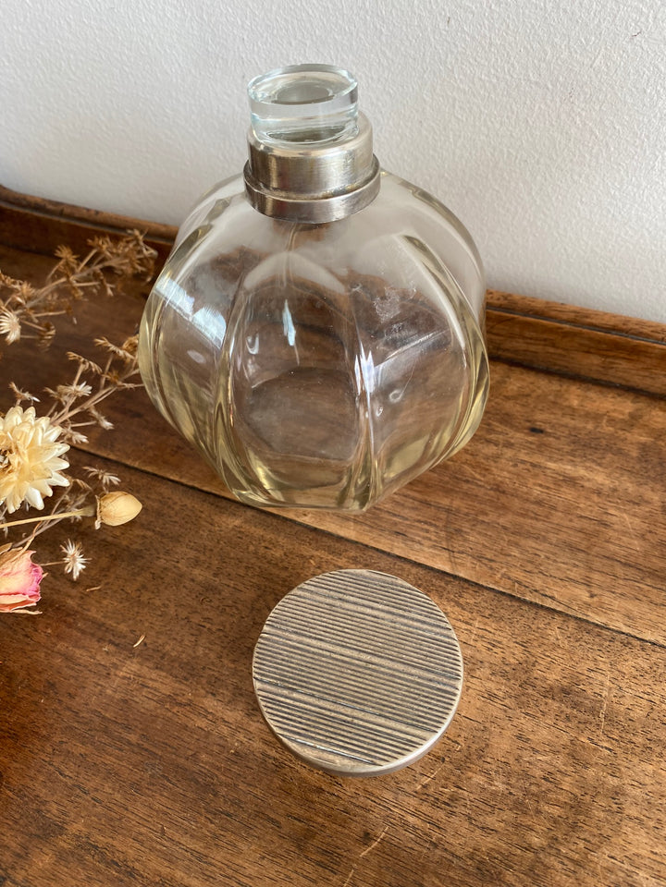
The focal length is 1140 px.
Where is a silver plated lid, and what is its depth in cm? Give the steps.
Position in the image: (358, 672)
Endpoints: (265, 625), (450, 718)
Span in the image = sqrt((450 - 265)^2 + (718 - 625)^2) = 207 px
Real span ≈ 5.5 cm
Depth = focal length * real span / span in the image = 1140 * 5.5 / 207 = 30.3 cm
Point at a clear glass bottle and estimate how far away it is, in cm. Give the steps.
Position in the image: (317, 312)
Endpoints: (302, 68), (328, 504)
Span in the image = sqrt((328 - 302)^2 + (504 - 68)^2) = 437 px
Real span ≈ 12.6 cm
Depth = focal length * real span / span in the image = 1140 * 12.6 / 437 = 32.9 cm
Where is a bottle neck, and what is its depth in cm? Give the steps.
Position in the image: (309, 146)
Endpoints: (296, 66), (320, 222)
Span in the image = sqrt((320 - 296)^2 + (222 - 66)^2) = 158 px
Real span ≈ 4.1 cm
Depth = focal length * real span / span in the image = 1140 * 4.1 / 158 = 29.6 cm
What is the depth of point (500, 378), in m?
0.396
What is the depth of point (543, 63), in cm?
33.8
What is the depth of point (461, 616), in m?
0.323
